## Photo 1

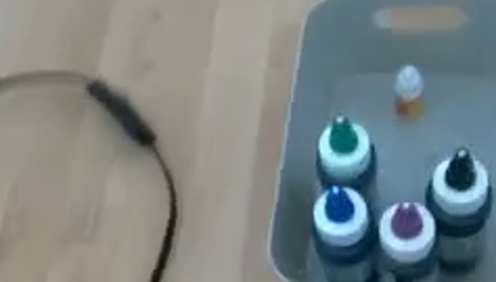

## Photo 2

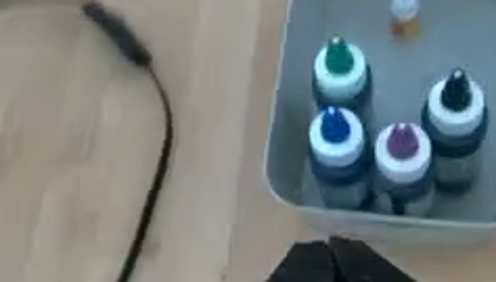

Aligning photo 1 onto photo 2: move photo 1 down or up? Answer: up
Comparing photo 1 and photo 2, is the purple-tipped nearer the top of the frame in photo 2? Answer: yes
